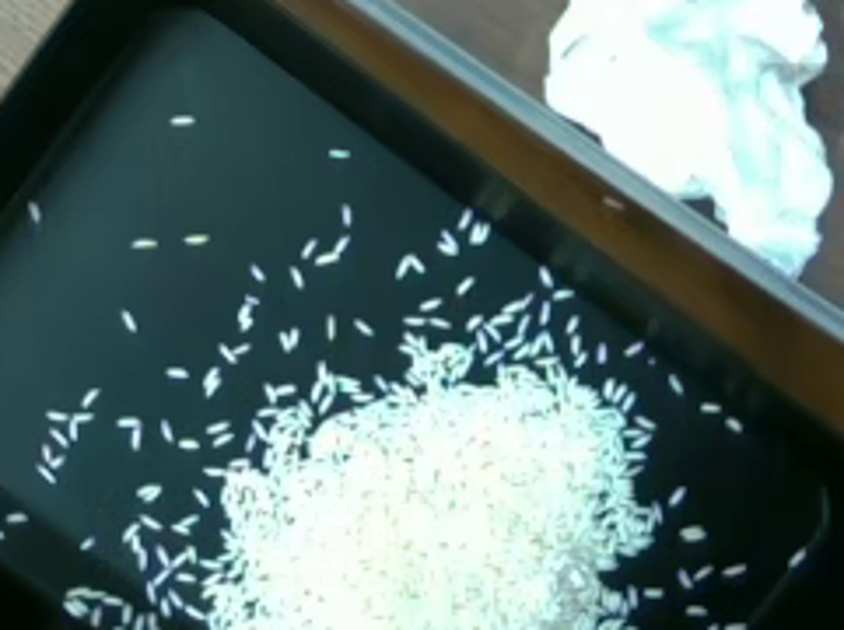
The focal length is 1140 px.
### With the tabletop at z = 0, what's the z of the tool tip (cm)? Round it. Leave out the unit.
24

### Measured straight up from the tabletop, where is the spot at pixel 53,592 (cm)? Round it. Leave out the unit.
0

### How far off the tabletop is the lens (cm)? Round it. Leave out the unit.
33

